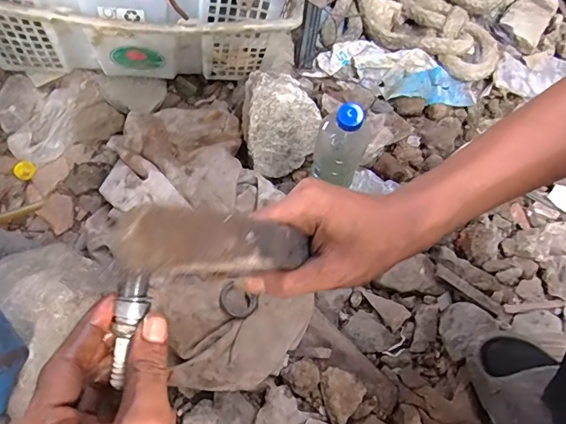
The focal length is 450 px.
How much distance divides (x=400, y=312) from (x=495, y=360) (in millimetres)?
130

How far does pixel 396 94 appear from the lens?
2.444ft

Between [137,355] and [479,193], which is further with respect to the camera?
[479,193]

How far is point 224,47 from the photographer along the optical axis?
664 millimetres

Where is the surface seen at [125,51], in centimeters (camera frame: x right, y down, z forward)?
(-22.6, -23.1, 64.5)

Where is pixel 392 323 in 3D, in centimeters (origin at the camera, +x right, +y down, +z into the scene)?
(15.4, 15.6, 63.2)

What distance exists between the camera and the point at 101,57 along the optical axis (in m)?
0.660

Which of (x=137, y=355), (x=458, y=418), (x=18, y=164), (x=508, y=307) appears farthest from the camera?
(x=18, y=164)

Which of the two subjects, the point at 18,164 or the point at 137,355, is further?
the point at 18,164

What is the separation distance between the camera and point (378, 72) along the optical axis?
77.6 cm

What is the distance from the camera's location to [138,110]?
2.383ft

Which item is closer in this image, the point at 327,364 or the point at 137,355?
the point at 137,355

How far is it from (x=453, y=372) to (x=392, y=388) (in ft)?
0.278

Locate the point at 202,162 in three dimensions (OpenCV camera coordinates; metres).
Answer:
(-0.113, -0.070, 0.628)

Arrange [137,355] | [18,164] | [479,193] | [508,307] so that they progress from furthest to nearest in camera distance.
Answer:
1. [18,164]
2. [508,307]
3. [479,193]
4. [137,355]

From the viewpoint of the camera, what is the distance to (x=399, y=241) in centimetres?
31.0

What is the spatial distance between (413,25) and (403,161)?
0.256 meters

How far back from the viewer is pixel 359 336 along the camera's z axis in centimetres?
62.1

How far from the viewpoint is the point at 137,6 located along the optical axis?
1.941 feet

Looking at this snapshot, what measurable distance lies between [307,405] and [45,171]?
1.783ft

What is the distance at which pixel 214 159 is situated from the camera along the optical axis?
0.626m

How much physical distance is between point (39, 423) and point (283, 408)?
434mm

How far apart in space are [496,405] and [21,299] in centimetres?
55.0
